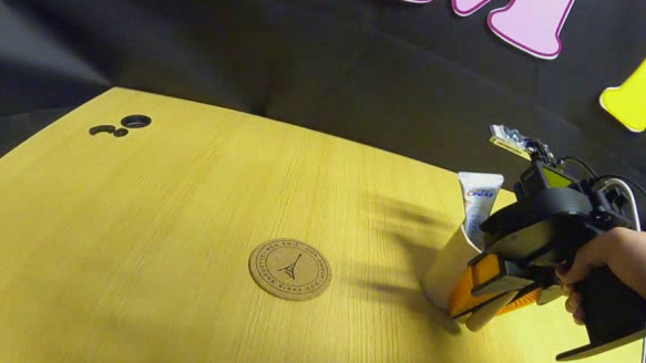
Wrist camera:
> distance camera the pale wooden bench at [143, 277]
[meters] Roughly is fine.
0.30 m.
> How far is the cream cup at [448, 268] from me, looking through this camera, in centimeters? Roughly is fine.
35 cm.
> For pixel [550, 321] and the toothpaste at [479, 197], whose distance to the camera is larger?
Pixel [550, 321].
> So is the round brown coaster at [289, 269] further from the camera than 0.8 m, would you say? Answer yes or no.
No.
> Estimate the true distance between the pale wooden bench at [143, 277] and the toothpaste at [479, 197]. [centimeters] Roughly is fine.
34 cm.
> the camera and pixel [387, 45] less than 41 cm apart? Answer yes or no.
No.
